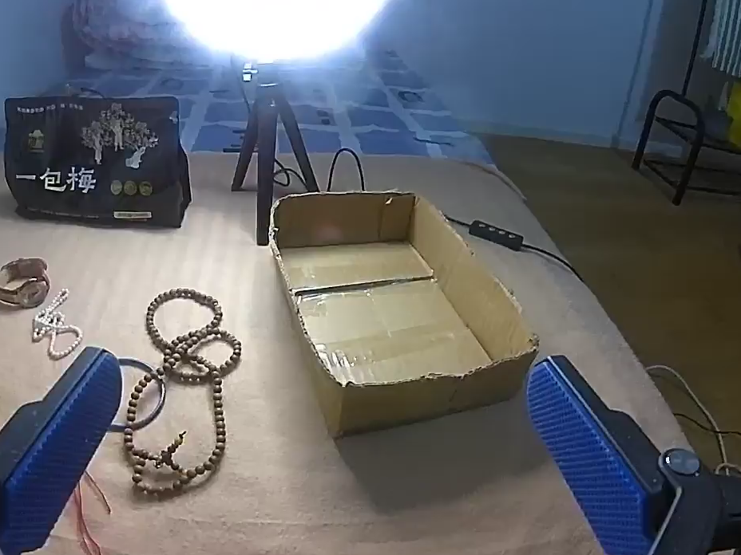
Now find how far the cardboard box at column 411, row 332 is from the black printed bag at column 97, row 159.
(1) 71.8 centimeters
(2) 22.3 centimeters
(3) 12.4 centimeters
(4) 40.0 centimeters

(4)

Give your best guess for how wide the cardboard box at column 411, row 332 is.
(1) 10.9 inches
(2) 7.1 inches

(2)

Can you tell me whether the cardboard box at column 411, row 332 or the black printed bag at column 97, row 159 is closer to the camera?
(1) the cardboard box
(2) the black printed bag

(1)

